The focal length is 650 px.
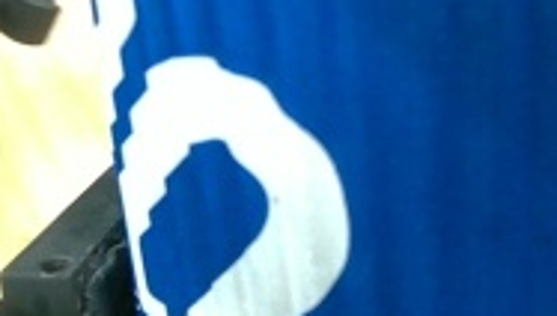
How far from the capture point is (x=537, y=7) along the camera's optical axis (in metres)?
0.040

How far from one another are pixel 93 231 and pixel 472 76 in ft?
0.160

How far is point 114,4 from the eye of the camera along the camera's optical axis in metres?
0.055

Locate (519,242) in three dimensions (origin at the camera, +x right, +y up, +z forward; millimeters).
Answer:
(18, -6, 46)

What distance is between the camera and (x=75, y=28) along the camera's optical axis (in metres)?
0.492

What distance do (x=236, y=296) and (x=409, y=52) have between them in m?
0.026

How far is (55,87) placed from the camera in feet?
1.437

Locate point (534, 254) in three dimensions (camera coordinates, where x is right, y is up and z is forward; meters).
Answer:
(0.019, -0.007, 0.046)

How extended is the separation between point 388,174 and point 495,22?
1.3cm

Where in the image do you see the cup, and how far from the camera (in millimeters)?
(460, 171), 45 millimeters

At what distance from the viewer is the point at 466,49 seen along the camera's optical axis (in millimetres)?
42

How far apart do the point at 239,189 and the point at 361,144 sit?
1.1cm

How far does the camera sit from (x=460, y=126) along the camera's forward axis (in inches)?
1.71

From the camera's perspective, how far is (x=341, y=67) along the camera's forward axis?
45 mm

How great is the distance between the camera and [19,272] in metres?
0.068
